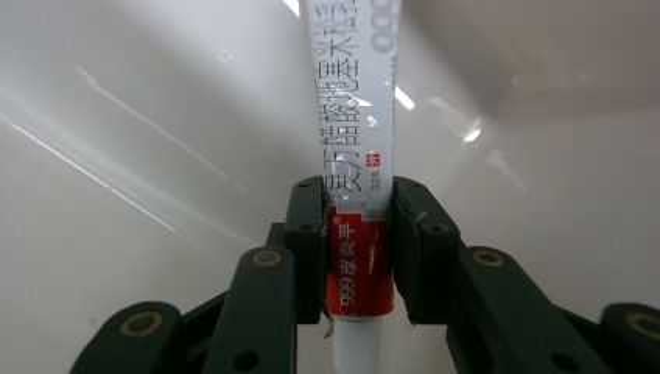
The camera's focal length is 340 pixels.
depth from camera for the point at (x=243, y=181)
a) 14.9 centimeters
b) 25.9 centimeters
a
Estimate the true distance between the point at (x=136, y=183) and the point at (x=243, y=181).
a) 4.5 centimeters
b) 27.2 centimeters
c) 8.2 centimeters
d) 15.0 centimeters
a
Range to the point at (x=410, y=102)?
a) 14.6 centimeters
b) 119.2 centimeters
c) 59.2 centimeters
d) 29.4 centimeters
a
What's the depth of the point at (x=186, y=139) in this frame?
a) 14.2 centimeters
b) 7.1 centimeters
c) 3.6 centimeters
a
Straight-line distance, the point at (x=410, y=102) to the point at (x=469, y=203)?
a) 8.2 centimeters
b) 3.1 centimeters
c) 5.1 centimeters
c
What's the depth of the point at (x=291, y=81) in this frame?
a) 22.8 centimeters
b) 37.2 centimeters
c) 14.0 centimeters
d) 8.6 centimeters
c
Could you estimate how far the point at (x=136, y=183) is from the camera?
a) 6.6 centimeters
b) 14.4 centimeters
b
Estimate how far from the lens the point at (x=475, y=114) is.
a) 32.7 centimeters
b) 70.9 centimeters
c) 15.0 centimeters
c
